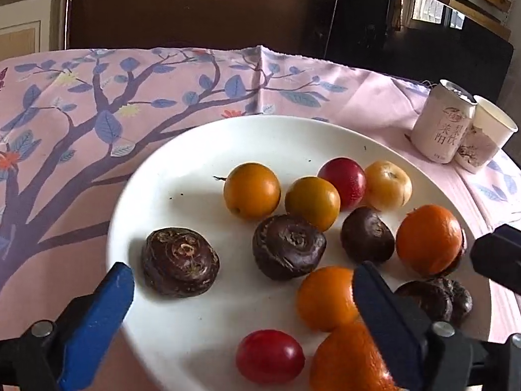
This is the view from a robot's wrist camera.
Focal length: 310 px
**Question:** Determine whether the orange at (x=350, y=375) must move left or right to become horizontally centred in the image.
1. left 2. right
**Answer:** 1. left

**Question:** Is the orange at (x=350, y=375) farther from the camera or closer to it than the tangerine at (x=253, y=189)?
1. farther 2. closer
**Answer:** 2. closer

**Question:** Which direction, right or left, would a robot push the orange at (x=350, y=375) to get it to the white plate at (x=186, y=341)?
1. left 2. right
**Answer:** 1. left

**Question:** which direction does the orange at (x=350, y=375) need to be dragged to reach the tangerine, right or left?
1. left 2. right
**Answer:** 1. left

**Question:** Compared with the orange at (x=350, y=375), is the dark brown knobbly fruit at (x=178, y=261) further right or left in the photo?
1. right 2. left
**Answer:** 2. left

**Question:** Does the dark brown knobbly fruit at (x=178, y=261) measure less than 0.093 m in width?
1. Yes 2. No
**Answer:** 1. Yes

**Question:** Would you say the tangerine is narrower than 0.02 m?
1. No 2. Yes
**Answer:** 1. No

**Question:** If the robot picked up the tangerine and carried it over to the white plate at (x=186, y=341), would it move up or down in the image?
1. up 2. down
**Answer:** 2. down

